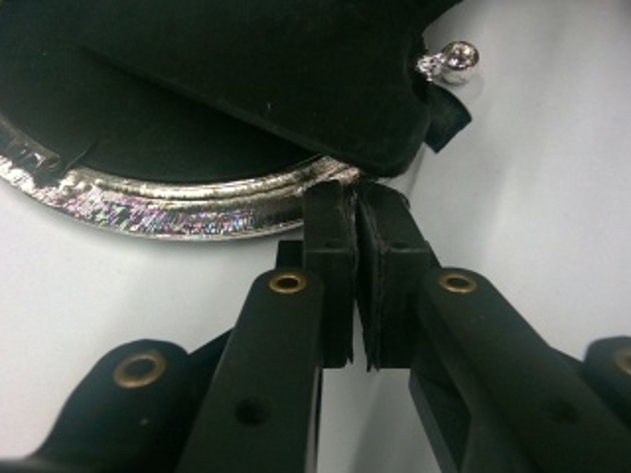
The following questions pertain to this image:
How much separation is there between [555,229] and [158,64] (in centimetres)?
12.2

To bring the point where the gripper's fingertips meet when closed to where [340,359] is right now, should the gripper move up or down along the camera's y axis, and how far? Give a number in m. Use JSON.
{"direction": "down", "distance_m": 0.027}

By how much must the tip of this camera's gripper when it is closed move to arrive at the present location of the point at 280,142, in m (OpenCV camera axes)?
(-0.015, -0.020, 0.005)

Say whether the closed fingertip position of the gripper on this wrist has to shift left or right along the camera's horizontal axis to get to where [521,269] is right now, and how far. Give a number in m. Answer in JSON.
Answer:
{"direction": "right", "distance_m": 0.045}

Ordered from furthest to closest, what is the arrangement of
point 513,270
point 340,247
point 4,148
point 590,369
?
1. point 4,148
2. point 513,270
3. point 340,247
4. point 590,369

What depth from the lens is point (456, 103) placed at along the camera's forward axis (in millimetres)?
121

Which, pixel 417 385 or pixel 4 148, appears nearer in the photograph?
pixel 417 385

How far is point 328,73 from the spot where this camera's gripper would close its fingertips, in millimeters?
38

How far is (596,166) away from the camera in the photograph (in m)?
0.12

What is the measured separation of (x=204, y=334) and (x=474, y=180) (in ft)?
0.27

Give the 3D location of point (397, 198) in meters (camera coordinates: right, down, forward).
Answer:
(0.018, -0.009, 0.095)

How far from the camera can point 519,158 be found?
119 millimetres

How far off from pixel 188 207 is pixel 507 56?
110mm

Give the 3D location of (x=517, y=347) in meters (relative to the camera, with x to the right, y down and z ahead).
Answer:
(0.027, 0.015, 0.057)

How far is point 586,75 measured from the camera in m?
0.13

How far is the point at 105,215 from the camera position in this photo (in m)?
0.12

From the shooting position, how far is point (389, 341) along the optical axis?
79mm

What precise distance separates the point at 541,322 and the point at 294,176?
0.226 feet

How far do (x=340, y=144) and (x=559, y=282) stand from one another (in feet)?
0.21

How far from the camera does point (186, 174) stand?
0.12 metres

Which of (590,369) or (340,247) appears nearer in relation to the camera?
(590,369)

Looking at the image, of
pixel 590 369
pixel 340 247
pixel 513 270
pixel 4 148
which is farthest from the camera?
pixel 4 148

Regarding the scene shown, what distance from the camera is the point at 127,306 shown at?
0.376ft

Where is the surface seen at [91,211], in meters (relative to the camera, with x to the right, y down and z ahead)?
(-0.063, -0.007, 0.121)

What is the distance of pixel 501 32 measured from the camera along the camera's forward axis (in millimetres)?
140

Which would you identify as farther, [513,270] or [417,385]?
[513,270]
